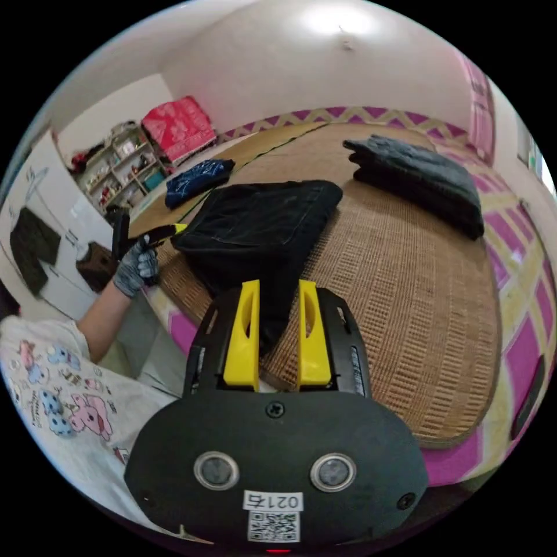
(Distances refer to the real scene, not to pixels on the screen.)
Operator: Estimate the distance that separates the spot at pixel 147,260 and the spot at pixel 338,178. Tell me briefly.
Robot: Roughly 59.7 centimeters.
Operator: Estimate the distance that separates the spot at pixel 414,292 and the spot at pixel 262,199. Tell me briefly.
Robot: Roughly 39.5 centimeters.
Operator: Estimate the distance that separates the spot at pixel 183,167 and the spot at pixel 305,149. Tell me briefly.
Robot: Roughly 223.2 centimeters.
